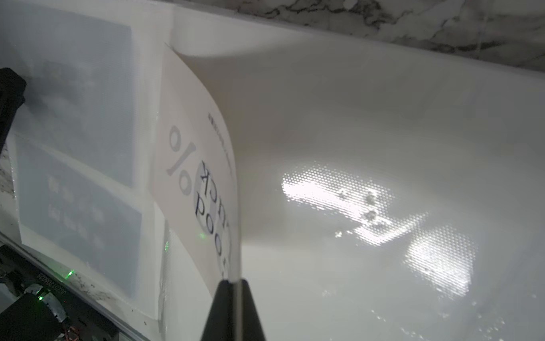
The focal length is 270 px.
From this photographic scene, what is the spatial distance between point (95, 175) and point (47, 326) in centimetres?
22.9

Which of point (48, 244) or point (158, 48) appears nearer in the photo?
point (158, 48)

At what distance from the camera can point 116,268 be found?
0.228 meters

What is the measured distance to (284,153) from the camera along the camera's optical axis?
0.458 ft

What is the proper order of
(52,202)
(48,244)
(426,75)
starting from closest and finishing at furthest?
1. (426,75)
2. (52,202)
3. (48,244)

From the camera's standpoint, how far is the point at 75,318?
29.7 centimetres

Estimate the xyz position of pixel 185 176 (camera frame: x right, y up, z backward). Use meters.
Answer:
(-0.047, -0.003, -0.137)

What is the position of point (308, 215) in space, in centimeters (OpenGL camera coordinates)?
(1.8, -2.2, -14.9)

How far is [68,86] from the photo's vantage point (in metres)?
0.164

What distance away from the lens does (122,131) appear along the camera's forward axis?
0.164 metres

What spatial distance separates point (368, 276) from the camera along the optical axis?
6.05 inches

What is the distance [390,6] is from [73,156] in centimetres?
22.3

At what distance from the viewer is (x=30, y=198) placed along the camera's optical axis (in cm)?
23.4

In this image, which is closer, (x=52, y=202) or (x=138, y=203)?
(x=138, y=203)

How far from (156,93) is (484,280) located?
0.183m

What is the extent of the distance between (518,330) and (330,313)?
82 mm

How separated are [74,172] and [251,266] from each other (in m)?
0.156

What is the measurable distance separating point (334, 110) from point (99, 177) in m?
0.174

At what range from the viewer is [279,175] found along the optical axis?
0.145 metres

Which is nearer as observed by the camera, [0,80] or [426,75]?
[426,75]

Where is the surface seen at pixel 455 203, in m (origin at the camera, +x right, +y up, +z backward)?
(0.077, -0.012, -0.128)

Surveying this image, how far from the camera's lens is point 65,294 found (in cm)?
29.7

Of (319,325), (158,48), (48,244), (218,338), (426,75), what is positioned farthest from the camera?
(48,244)
